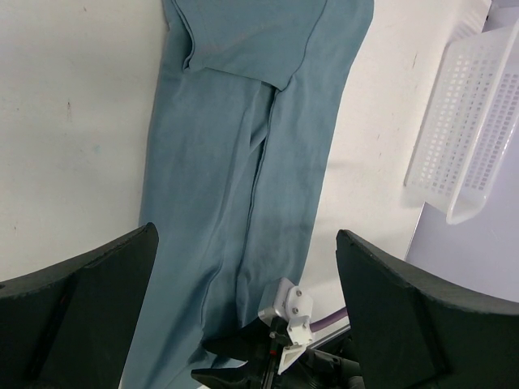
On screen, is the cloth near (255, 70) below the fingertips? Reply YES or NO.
NO.
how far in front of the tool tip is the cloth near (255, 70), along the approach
That'd be 19.9 centimeters.
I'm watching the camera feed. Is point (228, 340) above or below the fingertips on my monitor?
In the shot, point (228, 340) is below the fingertips.
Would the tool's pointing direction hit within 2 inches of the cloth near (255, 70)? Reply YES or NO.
YES
